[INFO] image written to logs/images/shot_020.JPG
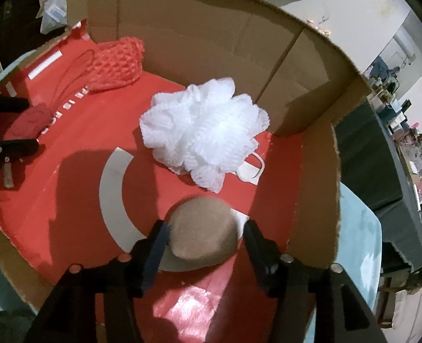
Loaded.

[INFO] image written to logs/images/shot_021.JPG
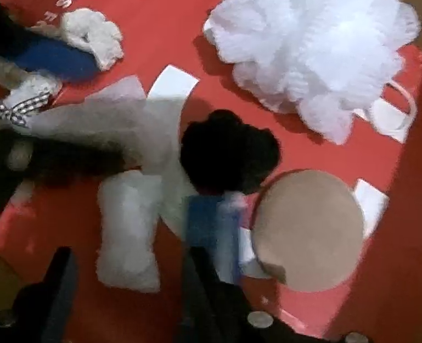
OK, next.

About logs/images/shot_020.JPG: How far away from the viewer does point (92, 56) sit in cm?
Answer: From the lens, point (92, 56) is about 14 centimetres away.
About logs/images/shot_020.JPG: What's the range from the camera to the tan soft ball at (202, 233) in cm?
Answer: The range from the camera to the tan soft ball at (202, 233) is 12 centimetres.
